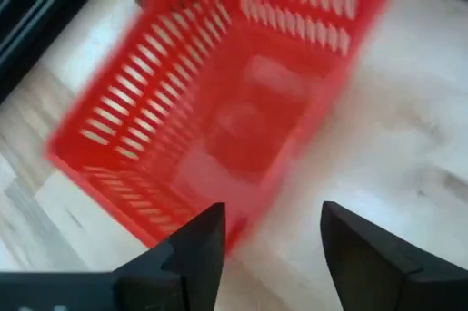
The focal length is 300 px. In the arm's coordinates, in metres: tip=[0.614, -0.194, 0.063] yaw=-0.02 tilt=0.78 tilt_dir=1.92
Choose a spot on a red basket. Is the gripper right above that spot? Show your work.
Red basket: pixel (216, 109)
Going straight down, the gripper lands at: (302, 235)
Offset right in the picture: about -0.052 m
Offset up in the picture: about 0.086 m
Picture right, in the arm's axes = (cos(yaw), sin(yaw)) = (cos(-0.02), sin(-0.02)) = (1.000, -0.020)
Picture up, in the arm's axes = (-sin(yaw), cos(yaw)) = (0.020, 1.000)
Move = offset right * picture right + offset up * picture up = -0.052 * (1.000, -0.020) + 0.086 * (0.020, 1.000) = (-0.050, 0.087) m
New position = tip + move = (0.614, -0.194) + (-0.050, 0.087) = (0.564, -0.107) m
Length of the move = sqrt((-0.050)^2 + 0.087^2) = 0.100 m
Lined up (within 0.02 m)? 0.100 >= 0.02, so no
